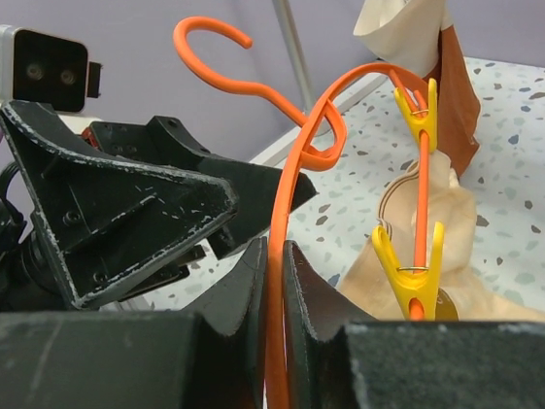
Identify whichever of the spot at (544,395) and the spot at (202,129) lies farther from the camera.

The spot at (202,129).

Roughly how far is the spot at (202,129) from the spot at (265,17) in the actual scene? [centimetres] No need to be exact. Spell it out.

Twenty-three centimetres.

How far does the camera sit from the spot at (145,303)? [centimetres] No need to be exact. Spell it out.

Fifty-five centimetres.

